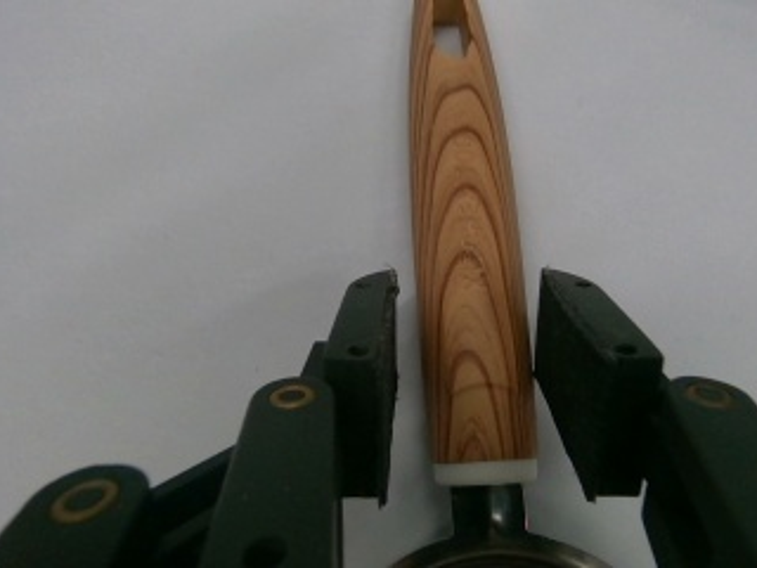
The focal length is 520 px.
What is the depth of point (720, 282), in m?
0.12
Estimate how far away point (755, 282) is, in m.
0.12
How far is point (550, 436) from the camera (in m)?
0.10
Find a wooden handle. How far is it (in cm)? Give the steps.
Position in the image: (469, 249)
Opposite edges: (415, 245), (519, 237)
Apparent size = sqrt((519 - 415)**2 + (245 - 237)**2) = 104 px
Actual size ~ 1.9 cm
Distance = focal length * actual size / apparent size = 520 * 1.9 / 104 = 9.5 cm
